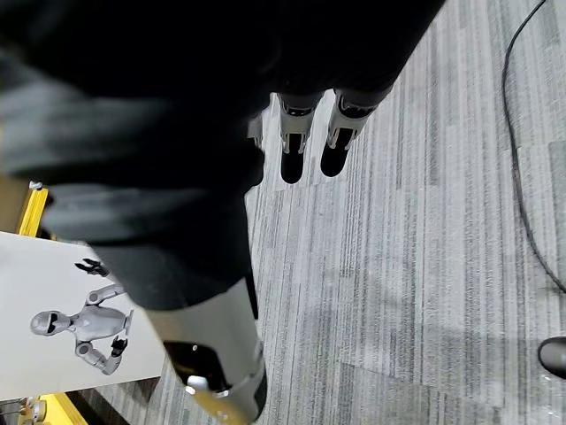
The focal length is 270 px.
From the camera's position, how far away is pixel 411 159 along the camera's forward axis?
0.586 m

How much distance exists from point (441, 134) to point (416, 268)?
0.946 ft

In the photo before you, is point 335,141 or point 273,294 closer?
point 335,141

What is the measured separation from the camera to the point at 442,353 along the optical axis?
18.46 inches

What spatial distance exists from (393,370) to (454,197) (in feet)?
1.156

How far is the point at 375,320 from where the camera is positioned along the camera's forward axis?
0.548 meters

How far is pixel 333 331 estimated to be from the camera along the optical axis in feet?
1.958

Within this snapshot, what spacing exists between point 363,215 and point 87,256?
0.788 metres

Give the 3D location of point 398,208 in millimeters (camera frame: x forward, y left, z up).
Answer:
(575, -267, 31)

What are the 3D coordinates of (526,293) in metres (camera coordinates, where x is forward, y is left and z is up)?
(0.422, -0.403, -0.113)

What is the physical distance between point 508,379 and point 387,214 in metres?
0.336

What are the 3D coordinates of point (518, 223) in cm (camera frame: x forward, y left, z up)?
(44.9, -41.4, -0.1)

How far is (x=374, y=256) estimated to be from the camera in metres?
0.580

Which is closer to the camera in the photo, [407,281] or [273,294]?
[407,281]

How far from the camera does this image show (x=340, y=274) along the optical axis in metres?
0.618

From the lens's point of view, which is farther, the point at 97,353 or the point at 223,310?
the point at 97,353

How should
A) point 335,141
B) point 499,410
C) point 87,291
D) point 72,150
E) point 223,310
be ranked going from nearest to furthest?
point 72,150, point 223,310, point 335,141, point 499,410, point 87,291

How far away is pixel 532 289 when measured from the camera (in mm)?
419

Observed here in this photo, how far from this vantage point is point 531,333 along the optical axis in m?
0.408

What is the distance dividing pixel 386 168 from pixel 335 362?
446 mm

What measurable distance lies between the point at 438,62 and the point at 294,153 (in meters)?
0.652

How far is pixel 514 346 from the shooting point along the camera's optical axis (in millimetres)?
416

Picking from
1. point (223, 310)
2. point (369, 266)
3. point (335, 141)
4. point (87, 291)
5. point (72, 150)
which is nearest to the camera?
point (72, 150)
